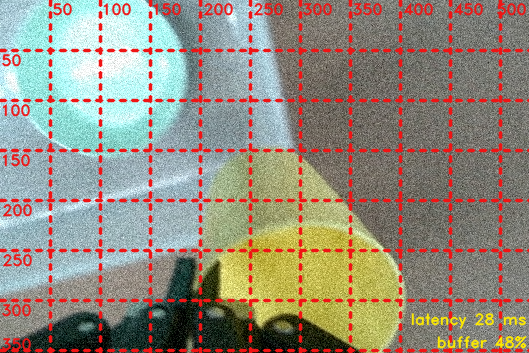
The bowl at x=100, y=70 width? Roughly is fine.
I'd estimate 13 cm.

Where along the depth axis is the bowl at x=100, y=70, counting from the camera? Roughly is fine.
It's roughly 33 cm from the lens.

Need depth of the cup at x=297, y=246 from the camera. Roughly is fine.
The depth is 22 cm.

